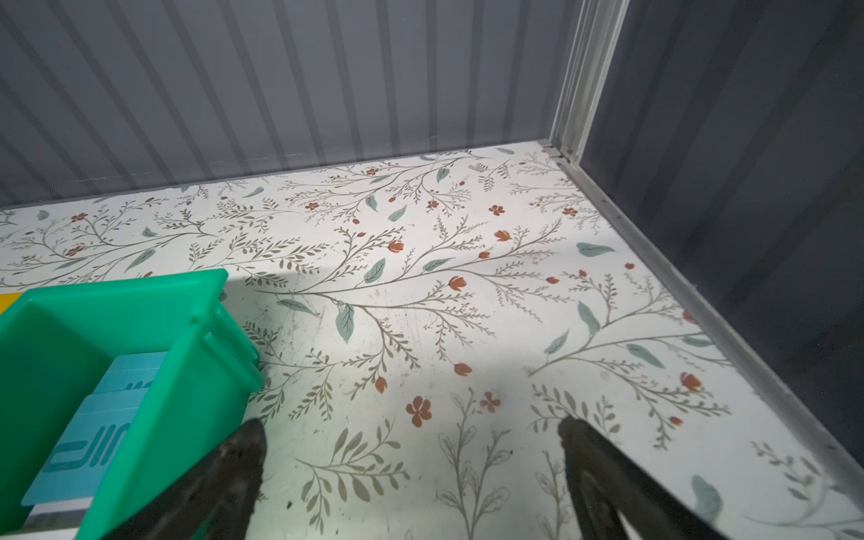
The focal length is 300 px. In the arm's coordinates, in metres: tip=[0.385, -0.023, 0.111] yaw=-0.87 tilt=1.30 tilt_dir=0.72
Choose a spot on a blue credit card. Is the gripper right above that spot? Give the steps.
Blue credit card: at (70, 475)
Going straight down, the gripper lands at: (423, 510)
Gap right in the image ≈ -0.188 m
Gap up in the image ≈ 0.013 m
Image right, in the arm's axes = (cos(yaw), sin(yaw)) = (cos(-0.87), sin(-0.87)) = (0.645, -0.764)
Image up, in the arm's axes = (-sin(yaw), cos(yaw)) = (0.764, 0.645)
Move = gap right × image right + gap up × image up = -0.188 × (0.645, -0.764) + 0.013 × (0.764, 0.645) = (-0.111, 0.152) m
Goal = tip + move = (0.385, -0.023) + (-0.111, 0.152) = (0.274, 0.129) m
Length of the move = √((-0.111)² + 0.152²) = 0.188 m
Lined up (within 0.02 m)? 0.188 ≥ 0.02, so no
